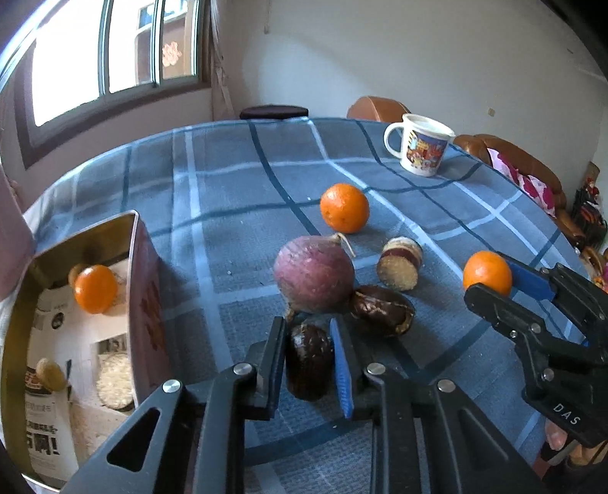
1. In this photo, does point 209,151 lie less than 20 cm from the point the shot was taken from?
No.
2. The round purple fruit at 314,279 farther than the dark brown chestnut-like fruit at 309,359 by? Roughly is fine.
Approximately 3 cm.
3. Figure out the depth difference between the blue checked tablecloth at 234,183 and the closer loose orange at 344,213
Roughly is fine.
Approximately 8 cm.
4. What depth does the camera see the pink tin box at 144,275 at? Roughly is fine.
Approximately 13 cm.
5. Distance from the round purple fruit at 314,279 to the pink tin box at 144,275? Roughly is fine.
Approximately 11 cm.
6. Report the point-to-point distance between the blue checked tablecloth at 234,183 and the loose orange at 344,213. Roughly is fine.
Approximately 15 cm.
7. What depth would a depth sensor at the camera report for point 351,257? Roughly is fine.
Approximately 20 cm.
